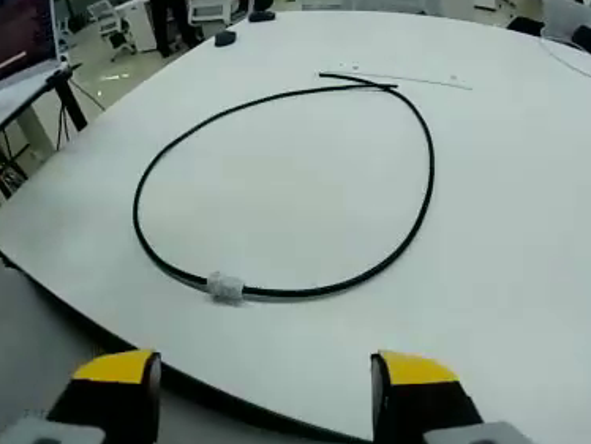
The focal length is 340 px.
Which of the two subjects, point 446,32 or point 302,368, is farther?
point 446,32

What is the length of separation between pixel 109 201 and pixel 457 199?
420 mm

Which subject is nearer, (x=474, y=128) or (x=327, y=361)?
(x=327, y=361)

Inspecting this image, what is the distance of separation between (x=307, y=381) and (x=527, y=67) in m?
0.697

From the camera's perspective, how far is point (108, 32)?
11.268 ft

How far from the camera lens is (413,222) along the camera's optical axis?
303mm

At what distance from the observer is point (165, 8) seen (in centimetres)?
284.0

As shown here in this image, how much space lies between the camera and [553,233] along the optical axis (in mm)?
262

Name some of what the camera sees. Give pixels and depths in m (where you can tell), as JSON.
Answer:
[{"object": "gland", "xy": [225, 286], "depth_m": 0.273}, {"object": "black cable", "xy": [136, 206]}]

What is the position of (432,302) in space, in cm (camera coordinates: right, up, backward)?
(11.0, -6.5, -24.6)

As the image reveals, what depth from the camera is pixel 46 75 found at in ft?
1.499

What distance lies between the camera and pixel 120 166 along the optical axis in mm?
450

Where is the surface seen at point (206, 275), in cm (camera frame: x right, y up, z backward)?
(-8.1, -5.0, -29.5)

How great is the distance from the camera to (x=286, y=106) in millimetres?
483

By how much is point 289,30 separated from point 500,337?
33.18 inches

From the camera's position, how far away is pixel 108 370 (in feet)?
0.279

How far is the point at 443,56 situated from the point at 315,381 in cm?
62.2

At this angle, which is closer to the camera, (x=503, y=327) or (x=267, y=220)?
(x=503, y=327)
